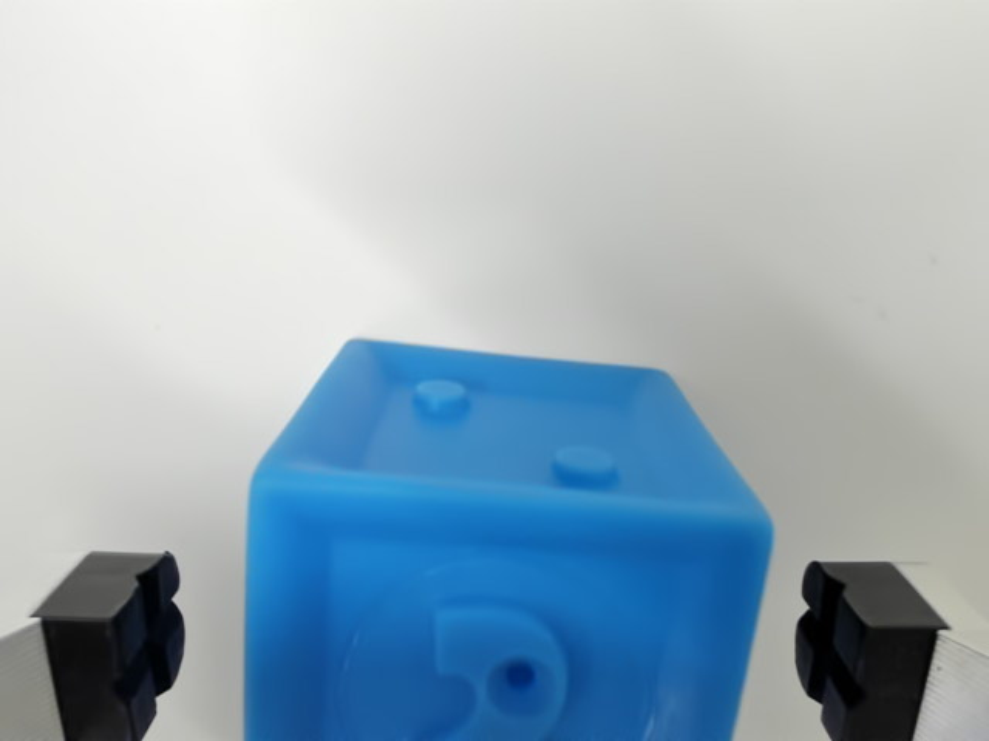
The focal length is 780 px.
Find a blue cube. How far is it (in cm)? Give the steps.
Pixel: (513, 548)
Edges: (249, 541), (770, 541)
Apparent size = 770 - 249 = 521 px
True size ≈ 5.6 cm
Distance from the camera = focal length · true size / apparent size = 780 · 5.6 / 521 = 8.4 cm
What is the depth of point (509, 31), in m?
0.114
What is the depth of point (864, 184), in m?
0.121
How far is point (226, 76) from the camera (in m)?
0.116
